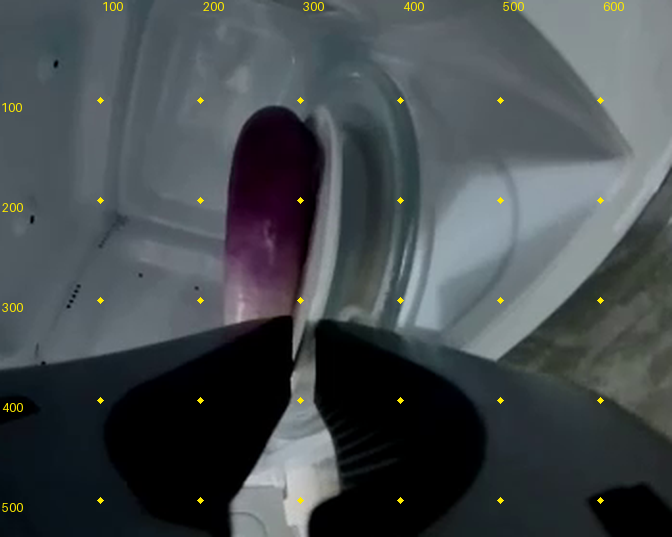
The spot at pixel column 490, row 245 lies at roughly 0.08 metres from the camera.
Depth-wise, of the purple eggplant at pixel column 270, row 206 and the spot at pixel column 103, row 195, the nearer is the purple eggplant at pixel column 270, row 206.
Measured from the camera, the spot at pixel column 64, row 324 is 0.20 metres away.
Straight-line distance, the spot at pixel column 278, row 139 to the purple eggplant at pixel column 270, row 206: 0.03 metres.
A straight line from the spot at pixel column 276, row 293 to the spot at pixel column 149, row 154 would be 0.26 metres long.
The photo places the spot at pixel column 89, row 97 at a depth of 0.16 metres.
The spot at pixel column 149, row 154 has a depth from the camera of 0.26 metres.
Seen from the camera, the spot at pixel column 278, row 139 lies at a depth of 0.11 metres.
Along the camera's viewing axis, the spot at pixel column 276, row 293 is 0.13 metres out.
